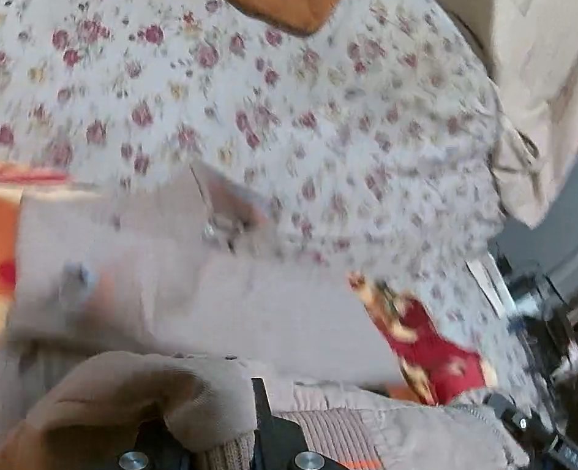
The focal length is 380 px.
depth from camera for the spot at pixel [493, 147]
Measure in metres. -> 0.762 metres
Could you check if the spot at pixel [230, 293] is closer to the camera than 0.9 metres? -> yes
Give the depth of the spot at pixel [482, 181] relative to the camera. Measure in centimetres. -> 79.6 centimetres
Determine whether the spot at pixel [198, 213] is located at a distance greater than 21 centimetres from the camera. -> yes
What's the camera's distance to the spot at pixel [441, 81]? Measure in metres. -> 0.623 metres
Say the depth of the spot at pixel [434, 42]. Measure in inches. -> 23.1 inches
